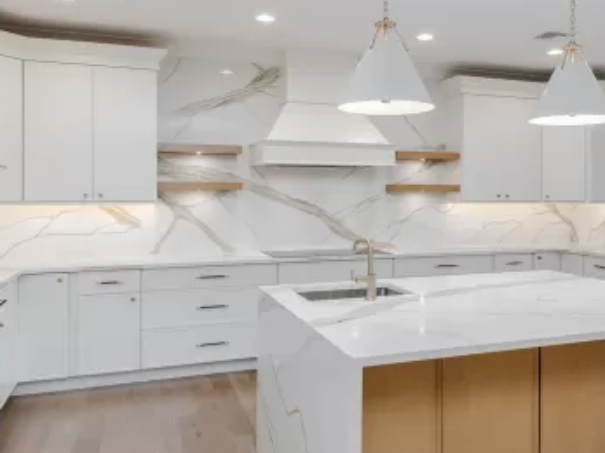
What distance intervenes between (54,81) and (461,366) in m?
3.43

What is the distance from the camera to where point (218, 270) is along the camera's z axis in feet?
15.4

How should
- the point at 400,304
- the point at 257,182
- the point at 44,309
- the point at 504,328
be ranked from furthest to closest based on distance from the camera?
the point at 257,182 > the point at 44,309 > the point at 400,304 > the point at 504,328

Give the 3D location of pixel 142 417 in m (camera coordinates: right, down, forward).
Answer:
(-0.93, 1.12, 4.00)

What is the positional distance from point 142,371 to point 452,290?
257 cm

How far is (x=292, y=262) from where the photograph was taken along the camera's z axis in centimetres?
475

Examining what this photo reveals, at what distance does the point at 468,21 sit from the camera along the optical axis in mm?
4043

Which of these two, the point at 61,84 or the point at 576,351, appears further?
the point at 61,84

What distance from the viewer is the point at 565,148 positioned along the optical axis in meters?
5.55

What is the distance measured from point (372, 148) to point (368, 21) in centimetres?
112

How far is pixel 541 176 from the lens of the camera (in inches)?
216

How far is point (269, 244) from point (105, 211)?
1.26m

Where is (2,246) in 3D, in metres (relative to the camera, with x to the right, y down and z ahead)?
(-2.07, 0.13, 4.80)

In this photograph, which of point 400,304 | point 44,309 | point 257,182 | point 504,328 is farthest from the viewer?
point 257,182

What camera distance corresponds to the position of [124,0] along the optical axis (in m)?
3.90

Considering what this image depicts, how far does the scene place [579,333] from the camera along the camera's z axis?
215cm

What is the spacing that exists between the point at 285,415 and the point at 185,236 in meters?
2.70

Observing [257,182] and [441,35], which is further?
[257,182]

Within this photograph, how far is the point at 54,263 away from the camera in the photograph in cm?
476

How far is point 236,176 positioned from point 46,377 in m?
1.93

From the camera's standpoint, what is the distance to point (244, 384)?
457cm

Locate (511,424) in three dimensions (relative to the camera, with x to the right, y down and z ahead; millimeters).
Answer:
(835, 784, 2494)
